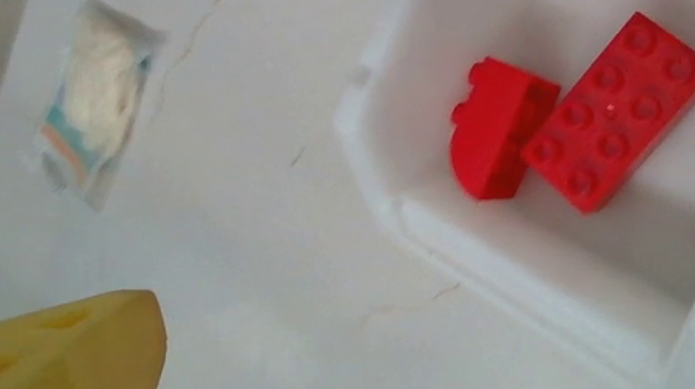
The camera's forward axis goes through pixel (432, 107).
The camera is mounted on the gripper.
Identify the small sachet and give its position relative to the camera as x, y, z in cm, using the axes x right, y up, z backward.
(-20.7, 0.4, -36.8)
